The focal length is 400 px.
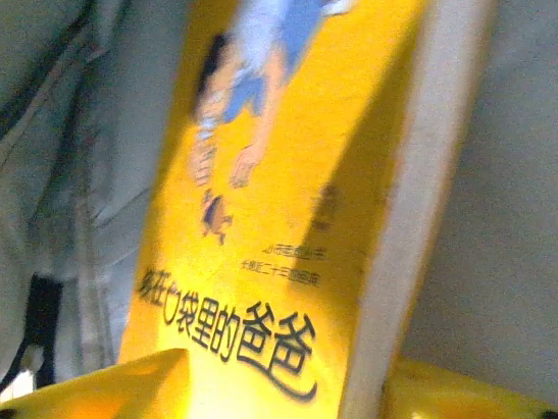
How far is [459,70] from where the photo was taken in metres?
0.076

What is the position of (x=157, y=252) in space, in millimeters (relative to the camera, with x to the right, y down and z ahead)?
(-42, 15, 138)

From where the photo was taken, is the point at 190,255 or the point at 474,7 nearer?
the point at 474,7

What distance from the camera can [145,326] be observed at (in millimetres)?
133

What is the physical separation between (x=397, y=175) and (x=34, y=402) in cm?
7.5

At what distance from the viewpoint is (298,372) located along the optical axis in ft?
0.269

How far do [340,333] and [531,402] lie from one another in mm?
34

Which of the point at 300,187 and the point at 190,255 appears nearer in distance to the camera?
the point at 300,187

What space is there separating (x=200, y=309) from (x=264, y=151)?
0.154 feet

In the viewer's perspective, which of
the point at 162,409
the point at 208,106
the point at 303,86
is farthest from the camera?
the point at 208,106

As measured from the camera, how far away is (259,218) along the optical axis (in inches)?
3.96

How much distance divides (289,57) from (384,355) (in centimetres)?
7.3

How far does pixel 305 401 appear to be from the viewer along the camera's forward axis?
0.079m

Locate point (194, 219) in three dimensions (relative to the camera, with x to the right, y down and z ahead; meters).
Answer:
(-0.026, 0.003, 0.124)

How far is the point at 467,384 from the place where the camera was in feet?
0.237

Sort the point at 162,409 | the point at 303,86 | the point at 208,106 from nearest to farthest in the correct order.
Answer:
the point at 162,409 → the point at 303,86 → the point at 208,106

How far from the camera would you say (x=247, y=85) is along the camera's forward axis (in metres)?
0.114

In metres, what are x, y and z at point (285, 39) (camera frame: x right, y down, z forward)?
(0.002, -0.044, 0.104)

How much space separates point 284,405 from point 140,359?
32 millimetres

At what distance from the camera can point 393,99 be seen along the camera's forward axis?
78 millimetres

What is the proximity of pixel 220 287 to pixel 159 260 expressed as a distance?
39 mm

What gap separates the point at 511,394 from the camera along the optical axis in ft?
0.226

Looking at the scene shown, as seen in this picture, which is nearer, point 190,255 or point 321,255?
point 321,255
